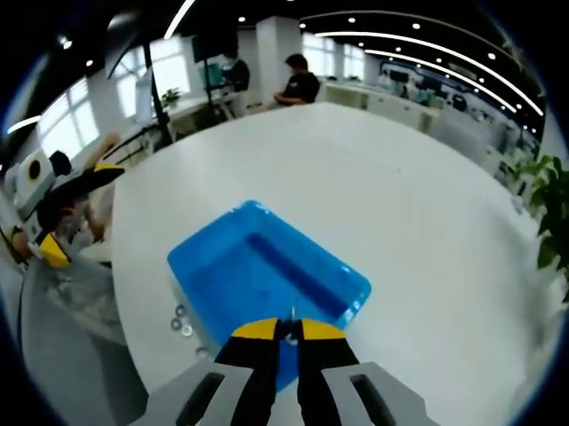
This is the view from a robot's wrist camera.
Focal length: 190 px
The picture puts the surface at (361, 232) at a depth of 24.7cm.
The picture puts the container @ (258, 271) at a depth of 21.0cm.
The picture puts the surface at (285, 288) at a depth of 19.5cm.
